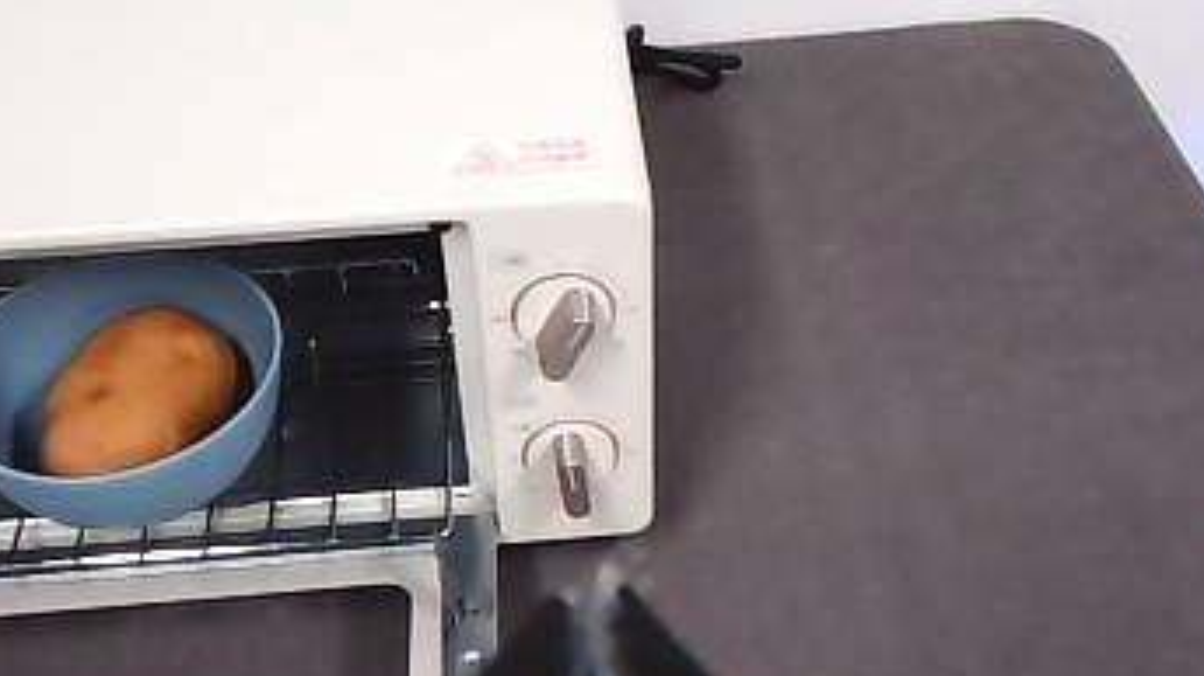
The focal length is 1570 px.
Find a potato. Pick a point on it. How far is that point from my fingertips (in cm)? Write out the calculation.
Where the fingertips would meet: at (600, 628), depth ≈ 13.4 cm
Potato: at (134, 387), depth ≈ 55.7 cm
Forward = object depth - fingertip depth = 55.7 - 13.4 = 42.3 cm
Right of the fingertips ≈ -16.4 cm
Down from the fingertips ≈ -0.4 cm
Distance = √(forward² + right² + down²) = √(42.3² + (-16.4)² + (-0.4)²) = 45.4 cm
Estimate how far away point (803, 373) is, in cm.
76.1
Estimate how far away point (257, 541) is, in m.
0.635
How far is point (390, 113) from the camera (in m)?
0.571
